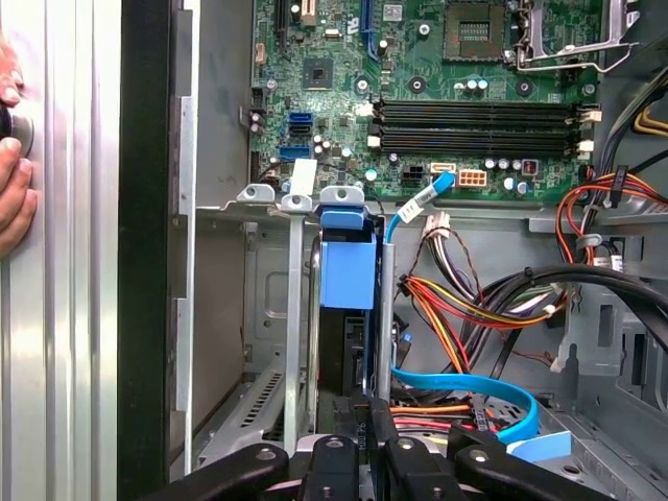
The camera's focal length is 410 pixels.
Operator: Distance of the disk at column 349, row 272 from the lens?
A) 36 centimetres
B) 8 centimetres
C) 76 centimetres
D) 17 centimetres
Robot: D
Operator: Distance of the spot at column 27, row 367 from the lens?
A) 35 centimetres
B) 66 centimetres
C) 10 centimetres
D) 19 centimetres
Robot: A
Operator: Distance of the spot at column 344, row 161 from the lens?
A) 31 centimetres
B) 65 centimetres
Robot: A
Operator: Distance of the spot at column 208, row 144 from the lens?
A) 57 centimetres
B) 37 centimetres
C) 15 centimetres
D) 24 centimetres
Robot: D
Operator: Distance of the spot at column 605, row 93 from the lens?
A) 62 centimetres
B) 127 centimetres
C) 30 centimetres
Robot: C
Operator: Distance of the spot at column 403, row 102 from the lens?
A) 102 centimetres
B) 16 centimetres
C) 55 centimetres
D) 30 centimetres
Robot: D
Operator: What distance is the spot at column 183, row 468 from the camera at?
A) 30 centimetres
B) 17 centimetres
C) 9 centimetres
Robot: B
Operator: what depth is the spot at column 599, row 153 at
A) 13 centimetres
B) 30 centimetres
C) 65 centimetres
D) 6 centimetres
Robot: B
